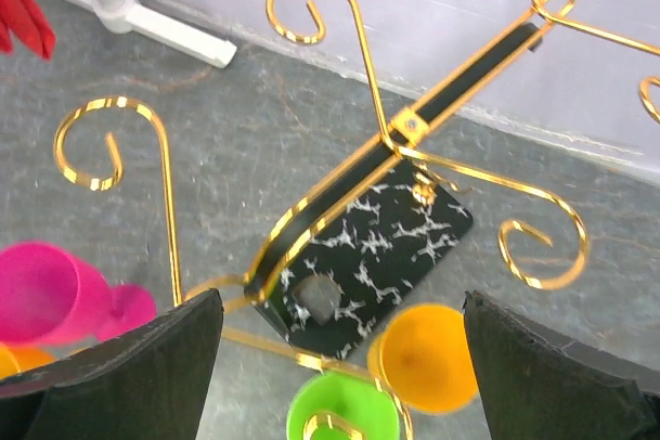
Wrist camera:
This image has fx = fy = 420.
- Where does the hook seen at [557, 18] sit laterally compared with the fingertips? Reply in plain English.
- For the hook seen at [557, 18]: 13.9 cm right.
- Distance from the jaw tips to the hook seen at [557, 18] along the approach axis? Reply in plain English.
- Still 20.9 cm.
